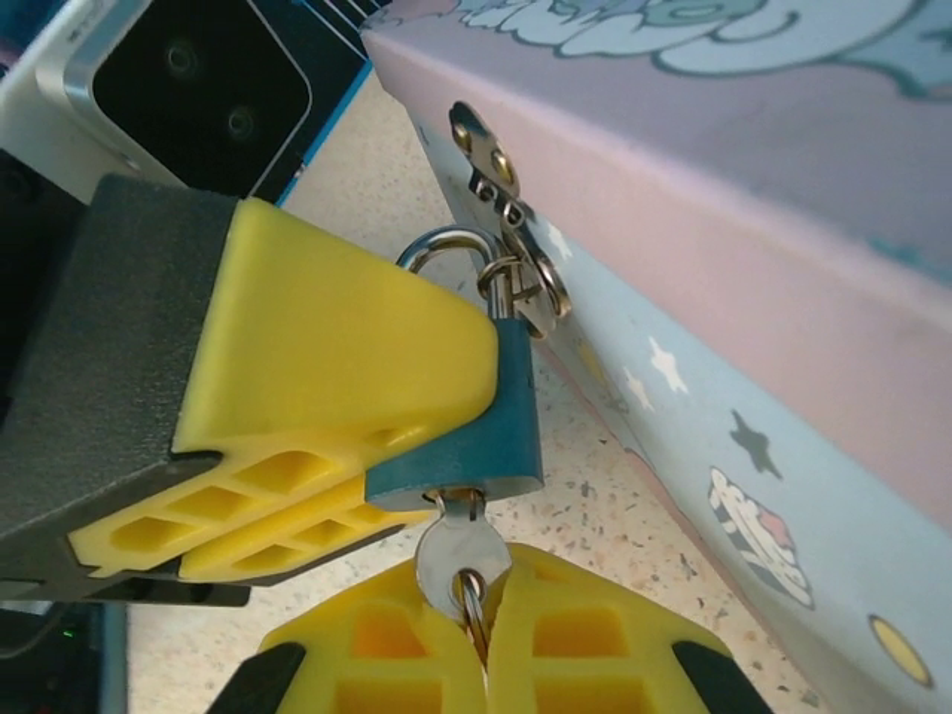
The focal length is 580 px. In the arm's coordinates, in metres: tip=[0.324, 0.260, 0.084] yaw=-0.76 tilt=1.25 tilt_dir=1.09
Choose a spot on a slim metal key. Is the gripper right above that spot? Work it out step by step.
Slim metal key: at (451, 554)
Where the gripper would land: (486, 579)
Gap right in the image ≈ 0.008 m (measured in the arm's xy plane; from this camera angle, the point appears left of the landing spot)
Gap up in the image ≈ -0.003 m
Image right, in the arm's axes = (cos(yaw), sin(yaw)) = (cos(-0.76), sin(-0.76)) = (0.725, -0.689)
Image up, in the arm's axes = (-sin(yaw), cos(yaw)) = (0.689, 0.725)
Move = gap right × image right + gap up × image up = 0.008 × (0.725, -0.689) + (-0.003) × (0.689, 0.725) = (0.004, -0.008) m
New position = tip + move = (0.324, 0.260) + (0.004, -0.008) = (0.328, 0.252) m
Distance to move = √(0.004² + (-0.008)²) = 0.009 m
Lined up (within 0.02 m)? 0.009 < 0.02, so yes
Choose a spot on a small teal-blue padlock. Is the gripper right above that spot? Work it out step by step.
Small teal-blue padlock: at (499, 424)
Where the gripper would land: (486, 579)
Gap right in the image ≈ 0.020 m
Gap up in the image ≈ 0.011 m
Image right, in the arm's axes = (cos(yaw), sin(yaw)) = (cos(-0.76), sin(-0.76)) = (0.725, -0.689)
Image up, in the arm's axes = (-sin(yaw), cos(yaw)) = (0.689, 0.725)
Move = gap right × image right + gap up × image up = 0.020 × (0.725, -0.689) + 0.011 × (0.689, 0.725) = (0.022, -0.006) m
New position = tip + move = (0.324, 0.260) + (0.022, -0.006) = (0.346, 0.254) m
Distance to move = √(0.022² + (-0.006)²) = 0.023 m
Lined up (within 0.02 m)? 0.023 ≥ 0.02, so no
